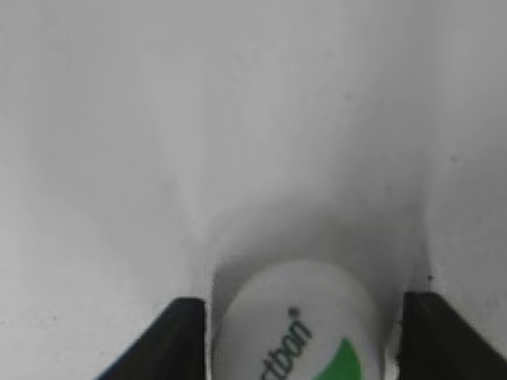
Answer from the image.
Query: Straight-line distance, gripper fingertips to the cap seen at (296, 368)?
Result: about 1.5 cm
